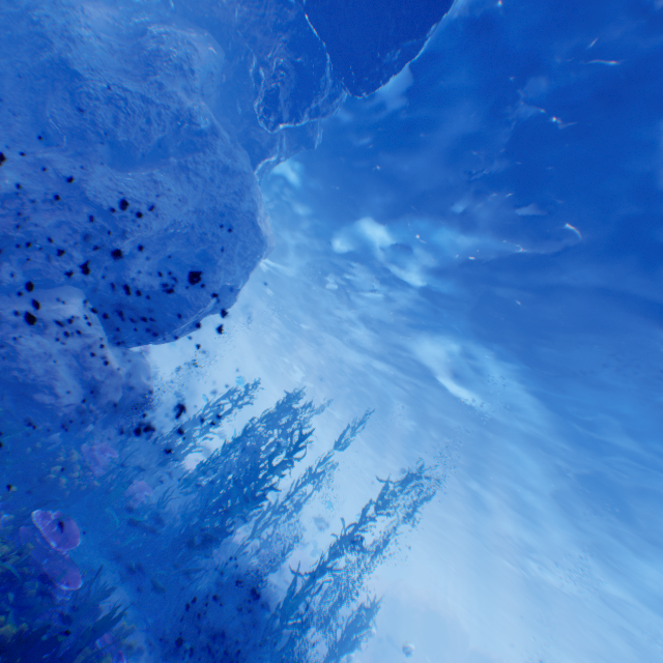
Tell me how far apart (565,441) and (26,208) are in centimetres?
1839

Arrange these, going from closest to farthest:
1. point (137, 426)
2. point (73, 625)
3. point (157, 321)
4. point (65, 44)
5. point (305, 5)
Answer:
point (73, 625) → point (305, 5) → point (65, 44) → point (157, 321) → point (137, 426)

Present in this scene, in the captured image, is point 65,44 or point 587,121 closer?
point 587,121

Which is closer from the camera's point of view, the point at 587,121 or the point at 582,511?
the point at 587,121

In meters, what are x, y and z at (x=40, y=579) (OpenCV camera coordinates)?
(-5.03, 4.29, 5.73)

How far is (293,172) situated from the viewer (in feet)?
48.3

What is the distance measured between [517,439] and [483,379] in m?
3.42

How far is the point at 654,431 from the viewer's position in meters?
9.79

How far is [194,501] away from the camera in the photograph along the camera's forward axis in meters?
11.1

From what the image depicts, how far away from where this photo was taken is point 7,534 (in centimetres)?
589

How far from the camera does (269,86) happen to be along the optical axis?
8906 millimetres

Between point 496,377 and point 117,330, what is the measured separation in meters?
14.3

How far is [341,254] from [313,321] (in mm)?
8051

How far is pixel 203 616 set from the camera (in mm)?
8547

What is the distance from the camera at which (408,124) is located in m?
9.57

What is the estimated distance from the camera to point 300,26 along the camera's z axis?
8.38 m

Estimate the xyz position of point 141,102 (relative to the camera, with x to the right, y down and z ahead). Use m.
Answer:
(-5.01, -6.05, 8.73)

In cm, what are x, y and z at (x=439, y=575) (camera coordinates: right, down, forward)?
(1408, 3174, 4312)

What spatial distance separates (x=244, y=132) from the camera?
35.6 feet

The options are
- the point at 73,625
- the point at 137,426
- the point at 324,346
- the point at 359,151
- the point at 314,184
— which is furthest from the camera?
the point at 324,346

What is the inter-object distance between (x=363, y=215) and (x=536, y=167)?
6438mm

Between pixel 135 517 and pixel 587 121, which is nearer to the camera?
pixel 587 121

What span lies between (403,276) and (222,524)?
10564 millimetres
